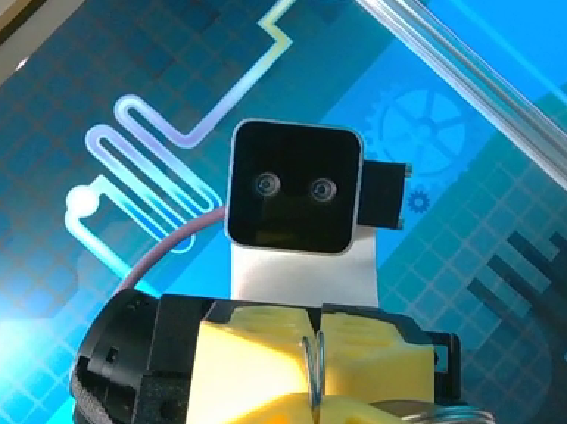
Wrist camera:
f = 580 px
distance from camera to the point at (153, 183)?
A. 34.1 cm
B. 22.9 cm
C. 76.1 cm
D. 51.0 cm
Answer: C
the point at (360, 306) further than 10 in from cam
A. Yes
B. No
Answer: B
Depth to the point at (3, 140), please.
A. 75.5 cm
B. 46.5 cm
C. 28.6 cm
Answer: A
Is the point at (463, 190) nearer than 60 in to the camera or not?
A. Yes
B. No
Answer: A
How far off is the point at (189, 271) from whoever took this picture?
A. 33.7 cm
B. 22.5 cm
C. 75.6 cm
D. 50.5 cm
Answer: C
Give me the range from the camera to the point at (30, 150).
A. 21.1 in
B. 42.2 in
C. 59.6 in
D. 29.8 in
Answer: D
